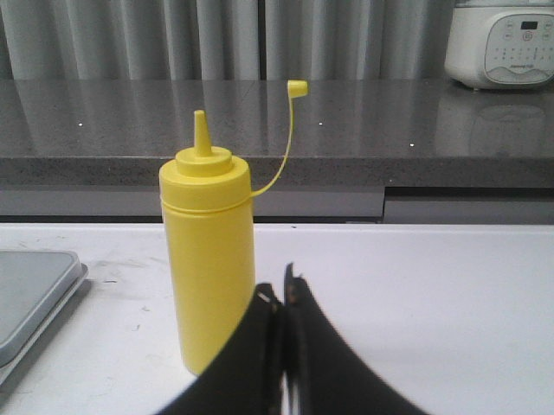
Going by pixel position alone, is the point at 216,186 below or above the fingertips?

In the picture, the point at 216,186 is above the fingertips.

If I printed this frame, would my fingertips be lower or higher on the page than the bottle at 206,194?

The fingertips are lower in the frame.

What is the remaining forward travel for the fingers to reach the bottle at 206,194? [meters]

0.152 meters more.

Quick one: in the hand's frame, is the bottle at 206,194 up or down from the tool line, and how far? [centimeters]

It's 2.1 centimeters down in the gripper's frame.

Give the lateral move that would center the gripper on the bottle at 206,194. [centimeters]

Roughly 4.7 centimeters to the left.

